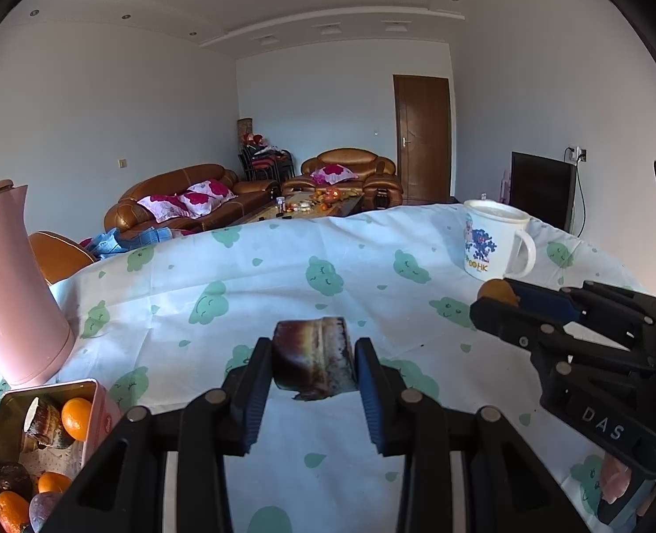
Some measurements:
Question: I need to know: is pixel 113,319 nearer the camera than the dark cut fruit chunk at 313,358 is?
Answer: no

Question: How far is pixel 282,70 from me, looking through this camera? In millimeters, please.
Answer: approximately 3510 mm

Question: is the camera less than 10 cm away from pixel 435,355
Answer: no

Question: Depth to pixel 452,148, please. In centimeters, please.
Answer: approximately 362.8 cm

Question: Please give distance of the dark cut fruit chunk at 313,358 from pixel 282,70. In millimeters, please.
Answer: approximately 4763 mm

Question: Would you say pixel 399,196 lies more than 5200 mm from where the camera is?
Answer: no

